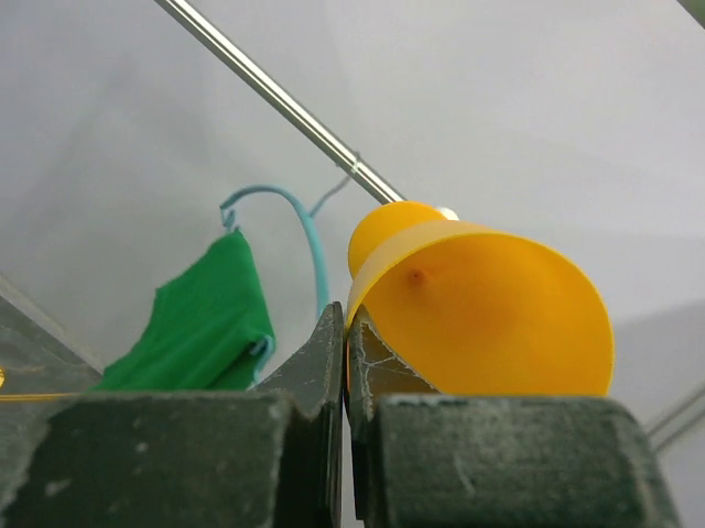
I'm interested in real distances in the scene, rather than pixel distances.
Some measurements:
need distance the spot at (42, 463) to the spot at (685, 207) 74.6cm
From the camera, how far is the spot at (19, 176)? 66.2cm
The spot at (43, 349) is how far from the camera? 66.5cm
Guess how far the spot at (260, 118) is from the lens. 60.2cm
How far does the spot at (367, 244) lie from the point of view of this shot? 27.7cm
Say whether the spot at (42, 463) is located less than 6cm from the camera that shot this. Yes
